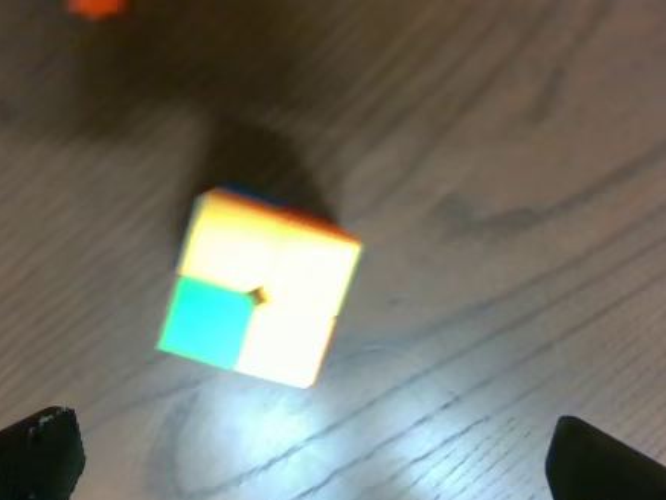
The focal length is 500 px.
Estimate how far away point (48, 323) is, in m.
0.197
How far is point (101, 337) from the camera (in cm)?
20.0
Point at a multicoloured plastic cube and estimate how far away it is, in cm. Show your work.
Position in the image: (267, 266)
Edge pixels: (178, 265), (337, 313)
Size in pixels = √((337 - 178)² + (313 - 265)²) = 166 px
Real size ≈ 5.0 cm
Depth = focal length · real size / size in pixels = 500 · 5.0 / 166 = 15.1 cm
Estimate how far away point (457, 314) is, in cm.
20.8
